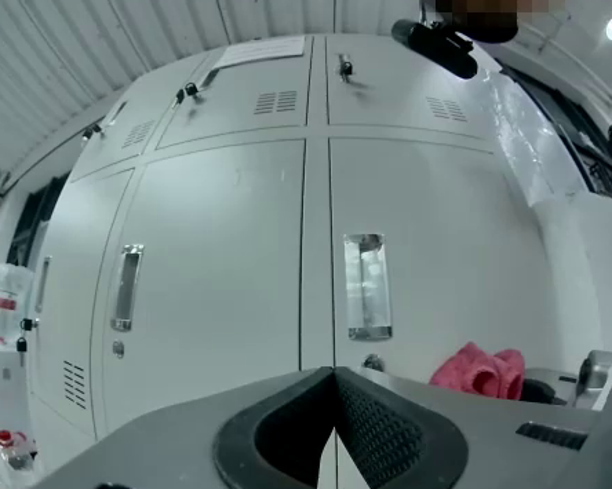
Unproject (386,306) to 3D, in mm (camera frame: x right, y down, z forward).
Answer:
(76, 58, 182)

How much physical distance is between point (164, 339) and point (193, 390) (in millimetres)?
62

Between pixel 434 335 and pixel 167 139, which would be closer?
pixel 434 335

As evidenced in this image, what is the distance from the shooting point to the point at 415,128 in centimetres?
27.0

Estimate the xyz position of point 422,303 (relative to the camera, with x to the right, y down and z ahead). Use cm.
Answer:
(11.3, 5.7, 17.8)

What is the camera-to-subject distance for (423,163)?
0.798 feet

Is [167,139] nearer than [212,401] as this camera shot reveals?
No

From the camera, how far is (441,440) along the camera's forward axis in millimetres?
37

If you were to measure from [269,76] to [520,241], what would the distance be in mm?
504

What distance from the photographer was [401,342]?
0.167 m

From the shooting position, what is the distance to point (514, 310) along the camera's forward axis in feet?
0.524

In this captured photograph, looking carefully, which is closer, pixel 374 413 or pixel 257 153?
pixel 374 413

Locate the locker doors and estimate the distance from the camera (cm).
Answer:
(226, 274), 21.0 cm

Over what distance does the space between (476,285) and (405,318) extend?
0.091 metres

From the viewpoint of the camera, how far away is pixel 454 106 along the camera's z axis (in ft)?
0.954

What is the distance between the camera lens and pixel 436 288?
182mm

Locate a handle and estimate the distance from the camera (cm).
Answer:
[364,283], 19.2 cm

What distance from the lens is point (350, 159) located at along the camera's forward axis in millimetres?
253

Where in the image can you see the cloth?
(477, 368)

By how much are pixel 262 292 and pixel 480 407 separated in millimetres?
186
